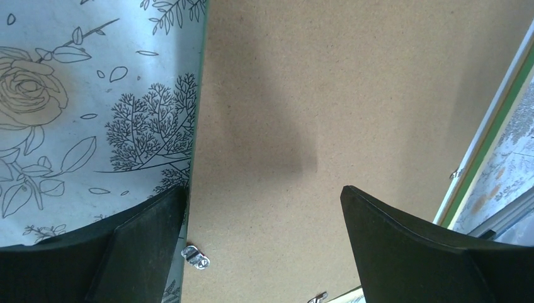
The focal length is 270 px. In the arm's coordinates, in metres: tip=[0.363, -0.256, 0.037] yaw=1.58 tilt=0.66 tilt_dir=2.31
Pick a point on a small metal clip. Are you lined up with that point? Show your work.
Small metal clip: pixel (195, 258)
Going straight down, the gripper lands at: (253, 177)
Offset right in the picture ≈ -0.038 m
Offset up in the picture ≈ -0.047 m
Picture right, in the arm's axes = (cos(yaw), sin(yaw)) = (cos(1.58), sin(1.58)) = (-0.009, 1.000)
Picture up, in the arm's axes = (-sin(yaw), cos(yaw)) = (-1.000, -0.009)
Move = offset right × picture right + offset up × picture up = -0.038 × (-0.009, 1.000) + (-0.047) × (-1.000, -0.009) = (0.047, -0.038) m
Target = tip + move = (0.363, -0.256) + (0.047, -0.038) = (0.410, -0.294) m
Distance to move = √(0.047² + (-0.038)²) = 0.060 m
Lined up (within 0.02 m)? 0.060 ≥ 0.02, so no
